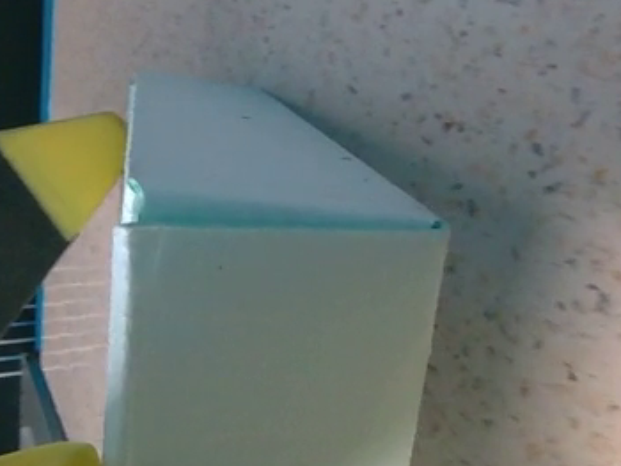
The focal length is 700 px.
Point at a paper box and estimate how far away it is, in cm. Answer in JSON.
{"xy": [277, 270], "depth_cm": 8.3}
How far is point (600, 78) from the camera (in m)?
0.118
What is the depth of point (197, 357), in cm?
8.2
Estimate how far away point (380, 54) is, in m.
0.171
